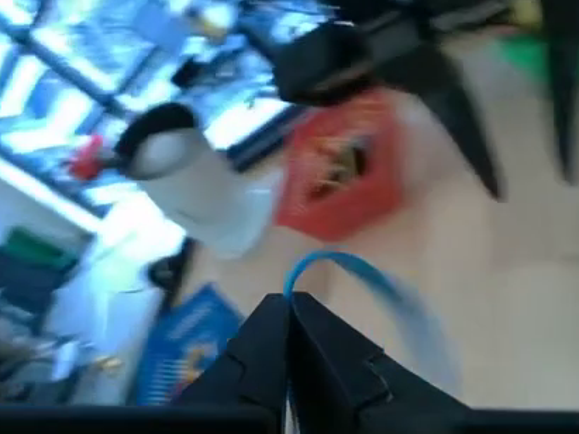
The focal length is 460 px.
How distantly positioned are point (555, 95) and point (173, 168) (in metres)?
0.35

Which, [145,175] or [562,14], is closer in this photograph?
[562,14]

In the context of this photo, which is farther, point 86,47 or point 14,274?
point 14,274

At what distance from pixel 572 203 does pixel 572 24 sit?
0.486 feet

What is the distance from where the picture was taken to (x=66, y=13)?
3311 mm

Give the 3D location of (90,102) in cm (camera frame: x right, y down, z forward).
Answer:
(-172.7, -99.7, 383.0)

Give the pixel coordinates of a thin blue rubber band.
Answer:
(365,276)

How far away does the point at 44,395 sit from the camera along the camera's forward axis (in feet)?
10.08

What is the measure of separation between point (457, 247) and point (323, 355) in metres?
0.29

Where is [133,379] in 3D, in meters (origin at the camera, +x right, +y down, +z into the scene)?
(-0.195, 0.203, 0.541)

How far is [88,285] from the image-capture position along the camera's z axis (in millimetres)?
4019

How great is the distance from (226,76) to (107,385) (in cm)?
211.8

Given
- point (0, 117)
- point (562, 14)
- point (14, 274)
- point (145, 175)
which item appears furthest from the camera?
point (14, 274)

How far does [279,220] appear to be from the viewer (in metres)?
0.43

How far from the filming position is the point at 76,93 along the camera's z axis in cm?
377.4

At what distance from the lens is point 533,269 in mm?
286

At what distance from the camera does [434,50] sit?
0.653ft

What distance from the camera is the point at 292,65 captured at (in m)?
0.23
